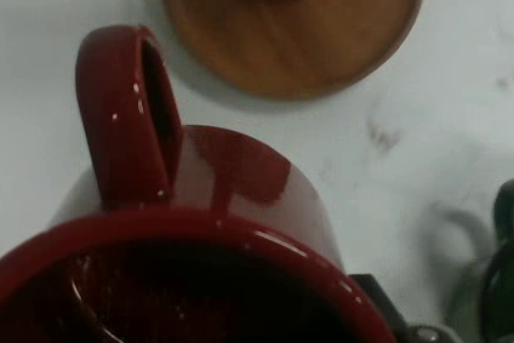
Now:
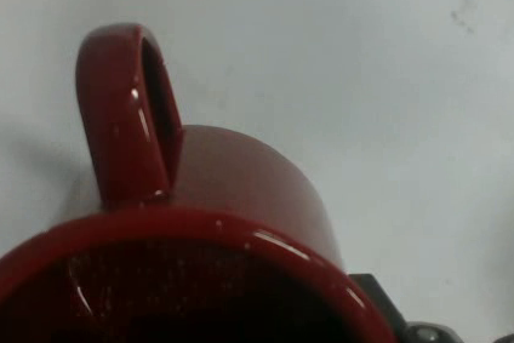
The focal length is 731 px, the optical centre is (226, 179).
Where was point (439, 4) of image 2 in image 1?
[311, 165]
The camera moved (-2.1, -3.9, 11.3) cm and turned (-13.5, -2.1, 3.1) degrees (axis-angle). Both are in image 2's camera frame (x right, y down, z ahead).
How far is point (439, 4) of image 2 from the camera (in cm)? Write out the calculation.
Same point in image 1: (311, 165)
Lens distortion: small
Without the rotation = (311, 165) rotated by (13.5, 2.1, -3.1) degrees = (336, -17)
Disparity in x = 336 - 439 = -103 px
Pixels from centre = 336 - 226 = 110 px
Depth = (focal length * move right - pixels from centre * move ahead) / disparity = (731 * (-2.1) - 110 * 11.3) / (-103) = (-1535.1 - 1243) / (-103) = -2778.1 / (-103) = 27.0 cm
